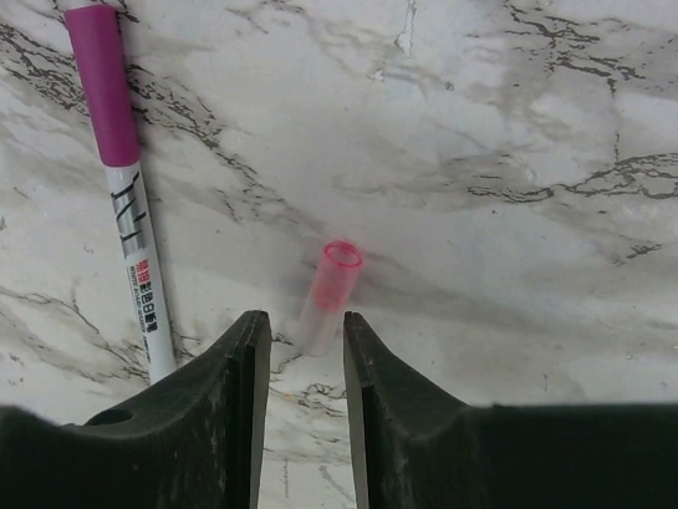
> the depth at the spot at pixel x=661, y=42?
about 4.2 inches
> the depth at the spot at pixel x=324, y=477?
about 8.4 inches
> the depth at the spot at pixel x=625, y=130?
about 4.6 inches
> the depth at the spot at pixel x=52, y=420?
about 9.3 inches
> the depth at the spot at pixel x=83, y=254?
about 6.8 inches
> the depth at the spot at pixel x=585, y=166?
about 4.9 inches
